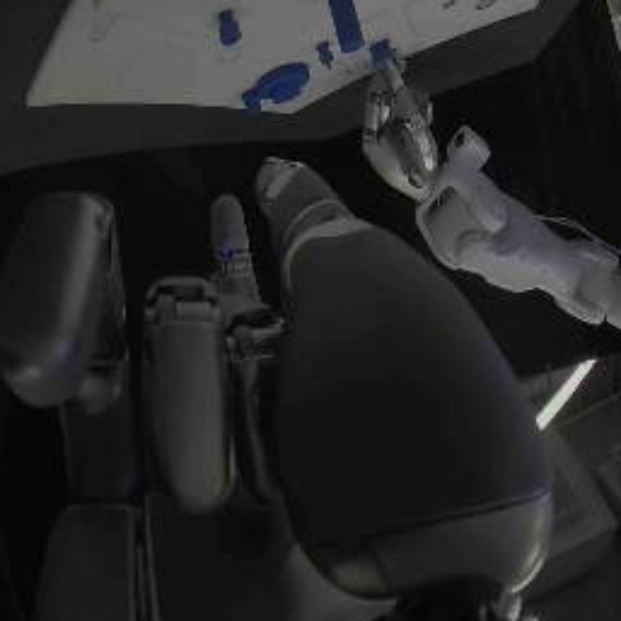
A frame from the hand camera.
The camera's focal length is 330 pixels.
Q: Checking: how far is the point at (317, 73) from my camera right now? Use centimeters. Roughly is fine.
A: It's 34 cm away.
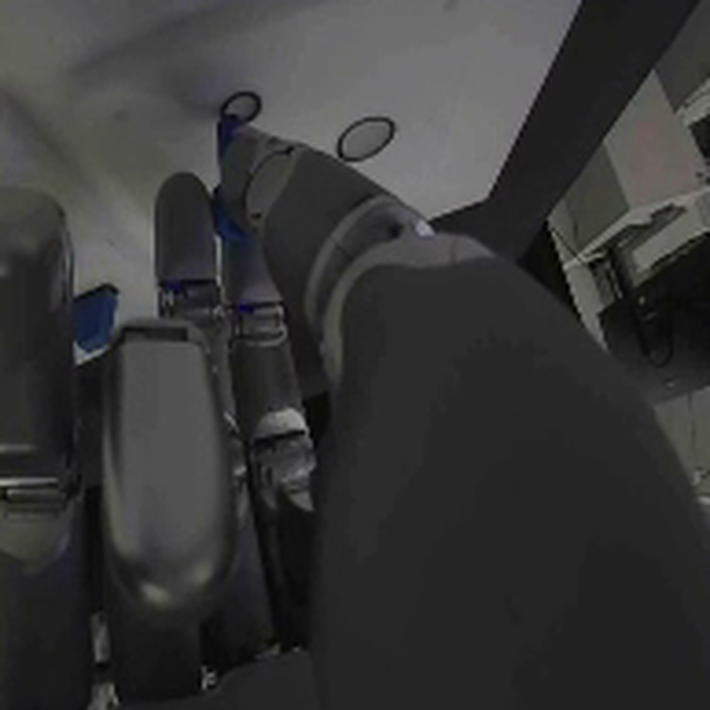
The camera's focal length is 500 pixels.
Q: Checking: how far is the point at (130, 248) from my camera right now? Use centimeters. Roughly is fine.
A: It's 17 cm away.
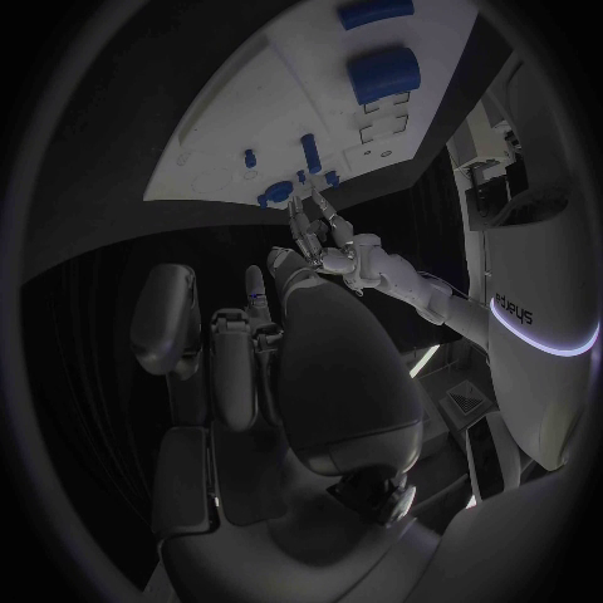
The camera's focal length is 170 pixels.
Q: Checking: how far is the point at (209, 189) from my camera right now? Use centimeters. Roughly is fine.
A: It's 22 cm away.
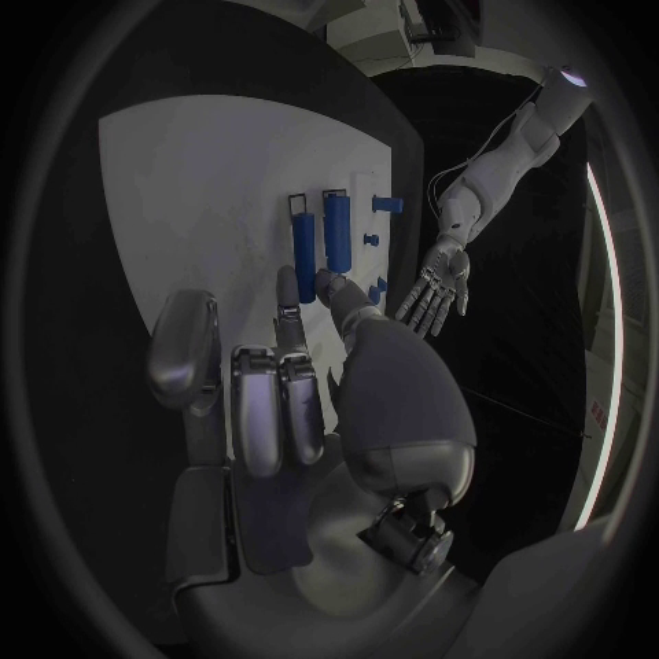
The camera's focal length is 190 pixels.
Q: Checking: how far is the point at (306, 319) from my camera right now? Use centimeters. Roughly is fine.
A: It's 20 cm away.
